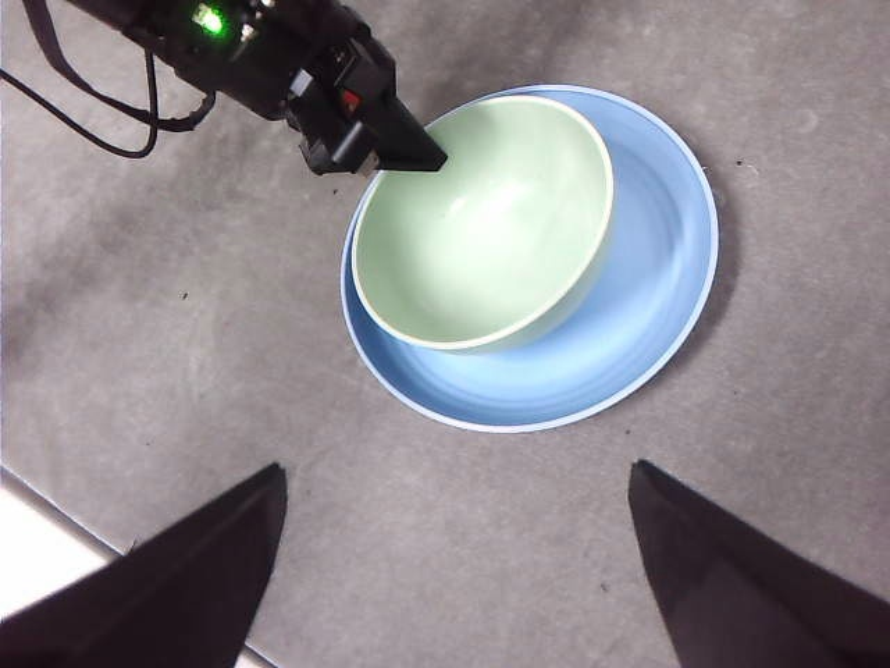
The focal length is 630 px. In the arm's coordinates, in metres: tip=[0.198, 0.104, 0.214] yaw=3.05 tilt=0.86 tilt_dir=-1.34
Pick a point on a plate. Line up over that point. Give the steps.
Plate: at (638, 320)
Where the gripper would land: (601, 565)
Offset right in the image ≈ 0.031 m
Offset up in the image ≈ 0.115 m
Image right, in the arm's axes = (cos(yaw), sin(yaw)) = (cos(3.05), sin(3.05)) = (-0.996, 0.091)
Image up, in the arm's axes = (-sin(yaw), cos(yaw)) = (-0.091, -0.996)
Move = offset right × image right + offset up × image up = 0.031 × (-0.996, 0.091) + 0.115 × (-0.091, -0.996) = (-0.041, -0.112) m
New position = tip + move = (0.198, 0.104) + (-0.041, -0.112) = (0.157, -0.008) m
Distance to move = √((-0.041)² + (-0.112)²) = 0.119 m
Lined up before moving (within 0.02 m)? 0.119 ≥ 0.02, so no
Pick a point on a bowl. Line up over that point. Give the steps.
Bowl: at (480, 223)
Where the gripper would land: (601, 565)
Offset right in the image ≈ -0.048 m
Offset up in the image ≈ 0.181 m
Image right, in the arm's axes = (cos(yaw), sin(yaw)) = (cos(3.05), sin(3.05)) = (-0.996, 0.091)
Image up, in the arm's axes = (-sin(yaw), cos(yaw)) = (-0.091, -0.996)
Move = offset right × image right + offset up × image up = -0.048 × (-0.996, 0.091) + 0.181 × (-0.091, -0.996) = (0.031, -0.185) m
New position = tip + move = (0.198, 0.104) + (0.031, -0.185) = (0.229, -0.081) m
Distance to move = √(0.031² + (-0.185)²) = 0.188 m
Lined up before moving (within 0.02 m)? 0.188 ≥ 0.02, so no
